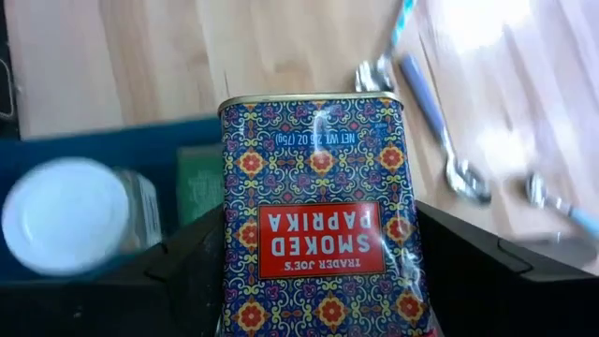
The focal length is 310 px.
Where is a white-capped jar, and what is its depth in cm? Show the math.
Position in the image: (81, 218)
Opposite edges: (71, 157), (87, 271)
Size in pixels = √((87 - 71)² + (271 - 157)²) = 115 px
Physical size ≈ 5.0 cm
Distance from the camera = focal length · physical size / size in pixels = 310 · 5.0 / 115 = 13.5 cm
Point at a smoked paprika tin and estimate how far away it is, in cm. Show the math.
Position in the image: (325, 275)
Opposite edges: (225, 217), (414, 214)
Size in pixels = √((414 - 225)² + (217 - 214)²) = 189 px
Physical size ≈ 5.4 cm
Distance from the camera = focal length · physical size / size in pixels = 310 · 5.4 / 189 = 8.9 cm
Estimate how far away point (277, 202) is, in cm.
8.6
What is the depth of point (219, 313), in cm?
8.7
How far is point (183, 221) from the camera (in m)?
0.193
